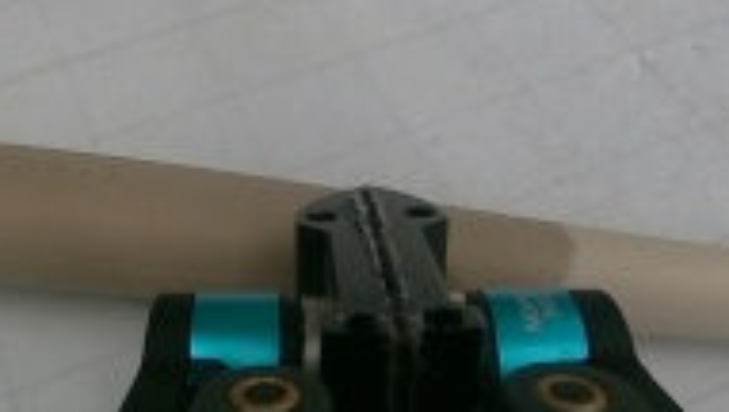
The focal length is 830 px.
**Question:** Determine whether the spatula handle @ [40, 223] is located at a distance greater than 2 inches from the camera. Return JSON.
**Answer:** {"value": true}

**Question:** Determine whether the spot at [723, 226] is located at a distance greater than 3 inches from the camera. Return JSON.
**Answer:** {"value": true}

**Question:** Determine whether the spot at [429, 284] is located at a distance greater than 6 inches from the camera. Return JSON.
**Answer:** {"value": false}

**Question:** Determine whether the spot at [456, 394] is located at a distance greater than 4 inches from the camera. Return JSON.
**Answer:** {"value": false}

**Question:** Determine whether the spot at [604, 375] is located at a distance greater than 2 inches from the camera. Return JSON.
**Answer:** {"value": true}

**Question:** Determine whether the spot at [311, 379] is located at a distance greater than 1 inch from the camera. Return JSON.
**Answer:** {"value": true}

